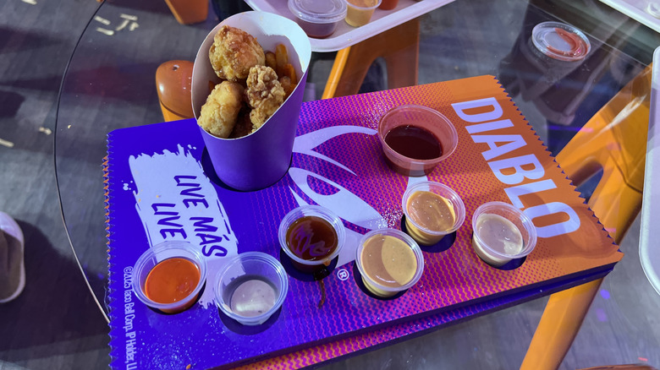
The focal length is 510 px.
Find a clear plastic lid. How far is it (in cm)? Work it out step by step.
Location: (560, 41)
Edges: (531, 32), (589, 50)
Apparent size = √((589 - 531)² + (50 - 32)²) = 61 px
Physical size ≈ 7.0 cm
Depth = focal length × physical size / apparent size = 510 × 7.0 / 61 = 58.5 cm
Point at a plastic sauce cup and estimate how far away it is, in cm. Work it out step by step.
Location: (420, 124)
Edges: (378, 138), (458, 138)
Apparent size = 458 - 378 = 80 px
Physical size ≈ 7.2 cm
Depth = focal length × physical size / apparent size = 510 × 7.2 / 80 = 45.9 cm
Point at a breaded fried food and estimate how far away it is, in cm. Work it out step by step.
Location: (263, 94)
Edges: (261, 126), (265, 66)
Apparent size = √((265 - 261)² + (126 - 66)²) = 60 px
Physical size ≈ 4.2 cm
Depth = focal length × physical size / apparent size = 510 × 4.2 / 60 = 35.7 cm
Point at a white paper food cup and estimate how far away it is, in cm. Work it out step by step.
Location: (279, 128)
Edges: (245, 189), (266, 12)
Apparent size = √((266 - 245)² + (189 - 12)²) = 178 px
Physical size ≈ 13.3 cm
Depth = focal length × physical size / apparent size = 510 × 13.3 / 178 = 38.1 cm
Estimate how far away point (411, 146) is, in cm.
45.0
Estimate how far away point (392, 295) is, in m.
0.378
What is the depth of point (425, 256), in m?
0.402
